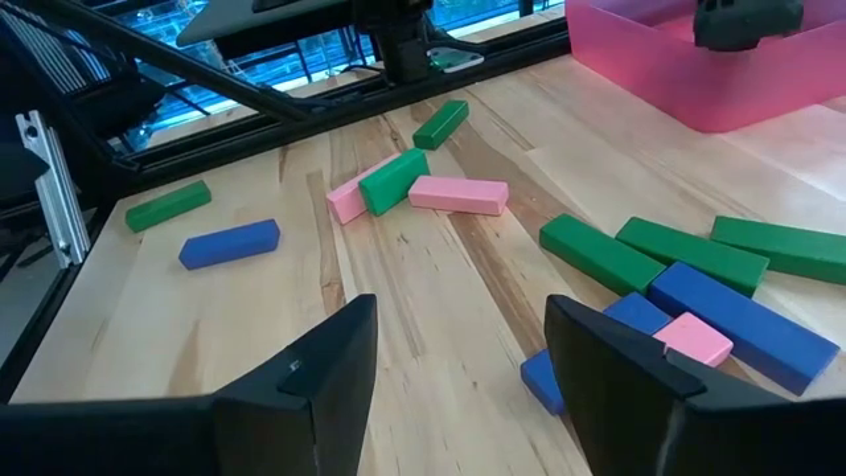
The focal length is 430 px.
[request] Suppose the pink block at pixel column 465, row 196 leans over sideways onto the blue block at pixel column 247, row 239. Which side of the pink block at pixel column 465, row 196 should be propped, left or right, camera's view?
[reply] left
[request] Which way do you tap the blue block at pixel column 247, row 239, right or left in this view, to open the gap between it and the green block at pixel column 624, row 270?
[reply] left
[request] Interpolating halfway from the pink block at pixel column 465, row 196 toward the green block at pixel column 624, row 270, is the new point to the right or left of where you started?
[reply] right
